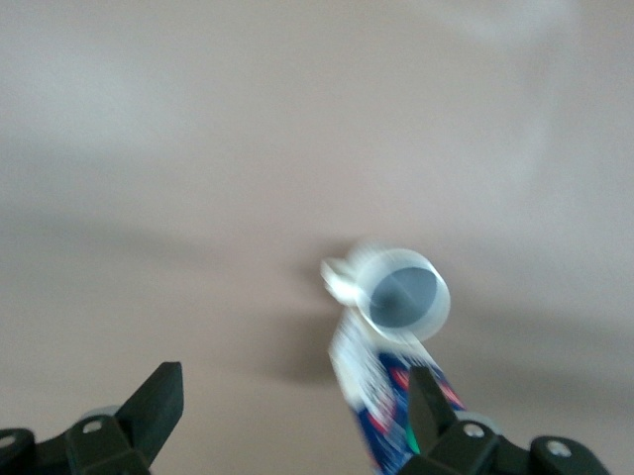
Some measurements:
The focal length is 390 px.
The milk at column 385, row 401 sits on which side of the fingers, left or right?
Right.
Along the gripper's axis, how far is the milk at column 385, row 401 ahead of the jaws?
Approx. 0.162 m.
